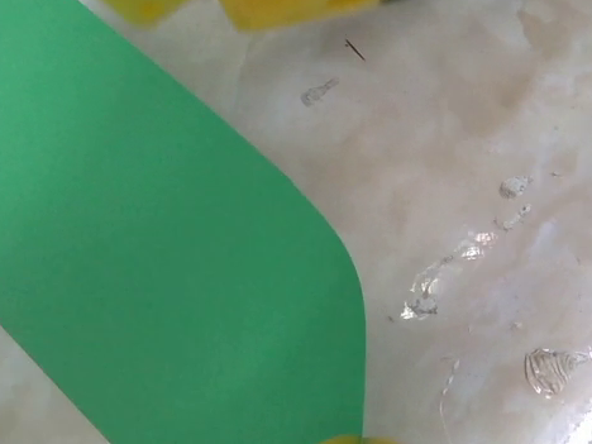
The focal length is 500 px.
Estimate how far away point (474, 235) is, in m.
0.156
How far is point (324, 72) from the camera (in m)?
0.166
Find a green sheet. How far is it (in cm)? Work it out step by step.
Position in the image: (166, 273)
Edges: (18, 341), (238, 136)
Size in pixels = sqrt((238 - 18)**2 + (341 - 136)**2) = 301 px
Real size ~ 9.7 cm
Distance from the camera = focal length * real size / size in pixels = 500 * 9.7 / 301 = 16.1 cm
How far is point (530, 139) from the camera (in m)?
0.159
